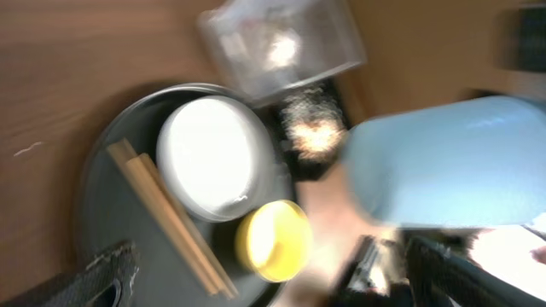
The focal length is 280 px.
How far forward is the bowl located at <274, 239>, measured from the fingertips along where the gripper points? 11.7 inches.
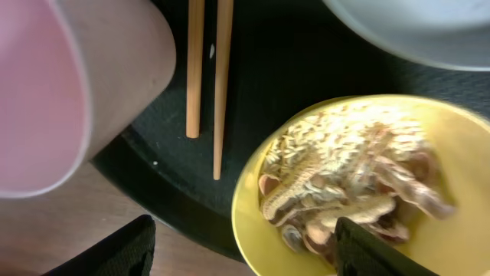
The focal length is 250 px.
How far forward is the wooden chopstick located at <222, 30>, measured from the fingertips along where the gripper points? 2.7 inches.
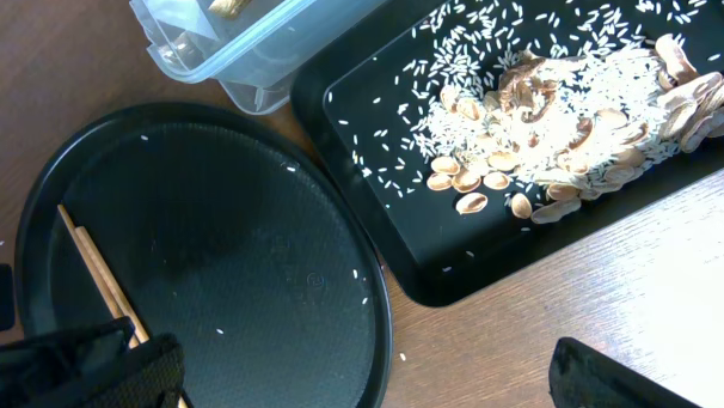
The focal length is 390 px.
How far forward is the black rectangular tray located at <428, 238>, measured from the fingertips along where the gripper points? 7.4 inches.
